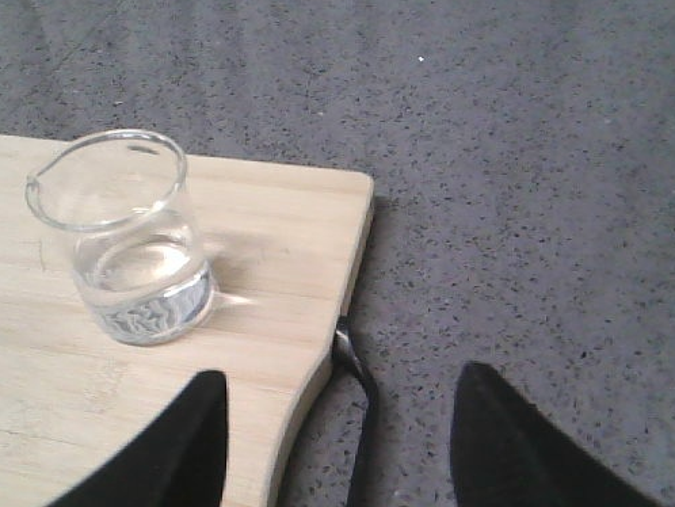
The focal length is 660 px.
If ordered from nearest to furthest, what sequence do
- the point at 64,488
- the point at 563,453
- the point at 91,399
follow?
the point at 563,453, the point at 64,488, the point at 91,399

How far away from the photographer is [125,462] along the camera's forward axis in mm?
84

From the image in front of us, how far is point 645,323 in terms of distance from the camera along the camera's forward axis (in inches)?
10.05

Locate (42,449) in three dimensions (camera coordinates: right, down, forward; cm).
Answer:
(-9.1, 6.0, 21.0)

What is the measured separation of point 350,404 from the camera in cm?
23.5

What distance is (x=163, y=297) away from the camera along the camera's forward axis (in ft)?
0.730

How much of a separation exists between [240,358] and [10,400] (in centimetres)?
7.6

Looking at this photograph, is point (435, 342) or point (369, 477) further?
point (435, 342)

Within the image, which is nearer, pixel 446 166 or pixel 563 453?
pixel 563 453

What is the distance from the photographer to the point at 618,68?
1.271ft

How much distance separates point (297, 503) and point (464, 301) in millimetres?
103

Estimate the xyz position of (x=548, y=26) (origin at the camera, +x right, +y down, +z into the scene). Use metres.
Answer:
(0.137, -0.148, 0.428)

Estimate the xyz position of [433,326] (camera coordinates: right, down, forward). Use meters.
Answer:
(0.037, 0.028, 0.259)

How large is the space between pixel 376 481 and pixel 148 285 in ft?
0.318

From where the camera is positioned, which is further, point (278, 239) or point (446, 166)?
point (446, 166)

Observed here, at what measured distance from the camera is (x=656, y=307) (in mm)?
260

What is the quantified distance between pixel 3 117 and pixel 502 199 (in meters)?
0.280

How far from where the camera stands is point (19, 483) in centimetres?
20.3

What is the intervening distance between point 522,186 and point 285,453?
175mm

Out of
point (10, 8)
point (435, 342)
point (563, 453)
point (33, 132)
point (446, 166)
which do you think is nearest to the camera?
point (563, 453)

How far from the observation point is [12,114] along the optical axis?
380mm

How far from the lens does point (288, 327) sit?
0.238 m

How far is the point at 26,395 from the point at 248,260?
89 mm
